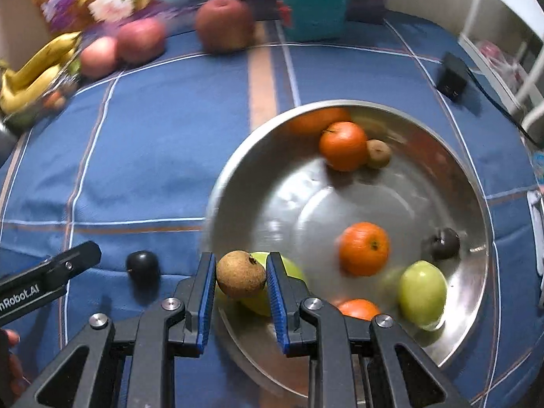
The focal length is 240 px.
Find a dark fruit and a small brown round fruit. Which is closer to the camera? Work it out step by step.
Dark fruit: at (142, 264), depth ≈ 16.5 cm
Small brown round fruit: at (240, 275), depth ≈ 10.8 cm
Depths: 10.8 < 16.5
Closer to the camera: small brown round fruit
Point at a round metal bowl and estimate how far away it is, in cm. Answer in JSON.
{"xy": [277, 198], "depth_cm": 18.8}
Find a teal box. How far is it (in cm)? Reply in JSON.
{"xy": [312, 6], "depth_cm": 20.8}
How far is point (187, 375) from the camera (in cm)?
14.5
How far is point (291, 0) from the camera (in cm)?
20.8
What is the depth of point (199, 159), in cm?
21.0
